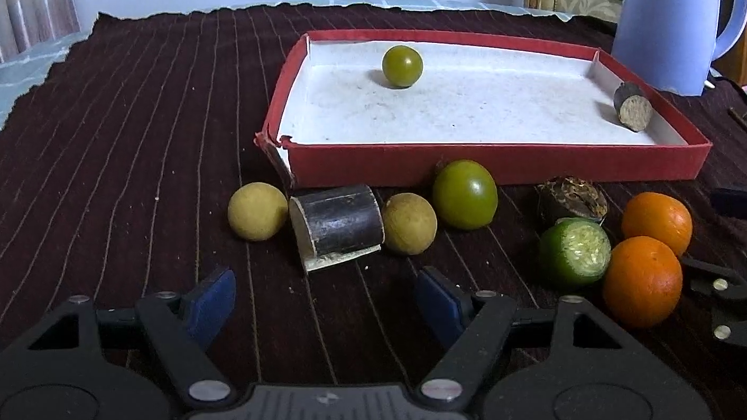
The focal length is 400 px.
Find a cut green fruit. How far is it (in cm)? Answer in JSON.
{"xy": [575, 252], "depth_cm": 14.1}
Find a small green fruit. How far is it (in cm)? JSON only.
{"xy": [402, 66], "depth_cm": 30.1}
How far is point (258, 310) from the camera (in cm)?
15.4
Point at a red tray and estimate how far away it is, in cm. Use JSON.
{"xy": [489, 161], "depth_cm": 19.3}
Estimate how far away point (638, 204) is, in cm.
15.9
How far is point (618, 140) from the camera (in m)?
0.246
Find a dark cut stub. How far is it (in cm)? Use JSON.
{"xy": [633, 106], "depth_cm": 24.8}
